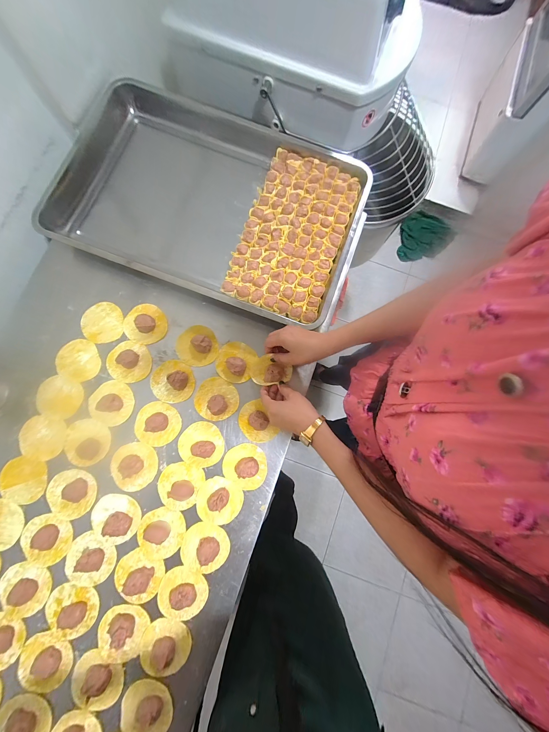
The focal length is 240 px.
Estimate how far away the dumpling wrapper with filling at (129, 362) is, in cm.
47.0
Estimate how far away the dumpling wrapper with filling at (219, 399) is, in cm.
46.7
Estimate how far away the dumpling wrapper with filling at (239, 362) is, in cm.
48.1
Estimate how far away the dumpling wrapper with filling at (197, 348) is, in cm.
47.8
